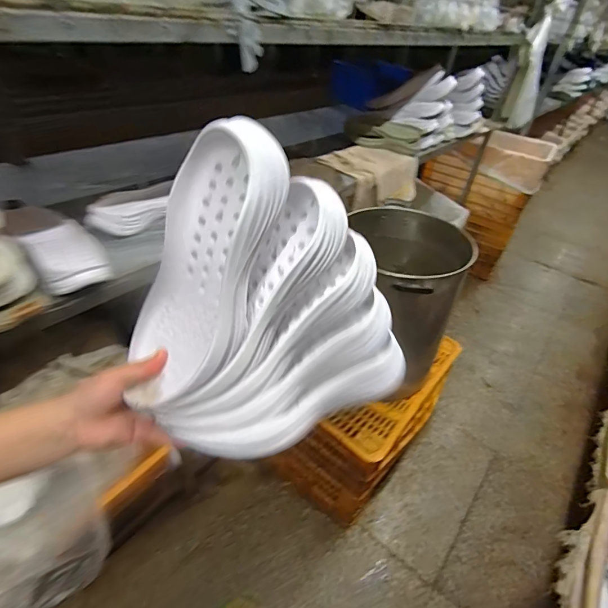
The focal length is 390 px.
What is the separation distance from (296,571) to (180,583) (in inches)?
13.51

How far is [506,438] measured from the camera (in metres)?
1.686

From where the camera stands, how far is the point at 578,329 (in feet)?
7.785

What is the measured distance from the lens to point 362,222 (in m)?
1.294

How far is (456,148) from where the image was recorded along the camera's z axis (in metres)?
2.236

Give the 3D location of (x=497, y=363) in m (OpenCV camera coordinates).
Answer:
(1.020, 0.313, 2.076)

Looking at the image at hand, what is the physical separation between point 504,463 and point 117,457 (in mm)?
1434

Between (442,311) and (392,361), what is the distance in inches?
30.68

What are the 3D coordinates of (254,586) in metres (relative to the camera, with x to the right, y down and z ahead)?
(-0.144, 0.827, 1.152)

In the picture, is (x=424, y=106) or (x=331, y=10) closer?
(x=331, y=10)

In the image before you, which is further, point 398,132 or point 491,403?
point 491,403

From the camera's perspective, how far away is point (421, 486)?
145.1 centimetres

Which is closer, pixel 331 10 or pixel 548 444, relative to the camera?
pixel 331 10

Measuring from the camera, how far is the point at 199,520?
1.286 meters

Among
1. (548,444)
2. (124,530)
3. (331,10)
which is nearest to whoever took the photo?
(331,10)

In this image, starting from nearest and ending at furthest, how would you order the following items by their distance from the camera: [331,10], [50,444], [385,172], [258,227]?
[258,227] → [50,444] → [331,10] → [385,172]

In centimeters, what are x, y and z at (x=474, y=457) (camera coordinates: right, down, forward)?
(68.4, 61.6, 157.9)

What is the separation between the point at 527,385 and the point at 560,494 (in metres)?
0.599

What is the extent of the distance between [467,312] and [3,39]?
2.426m

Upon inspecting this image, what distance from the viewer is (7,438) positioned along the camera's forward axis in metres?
0.342

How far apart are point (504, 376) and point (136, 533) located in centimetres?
176.5

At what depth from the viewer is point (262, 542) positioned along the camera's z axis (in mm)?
1249

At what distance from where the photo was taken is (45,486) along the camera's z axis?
0.760 m
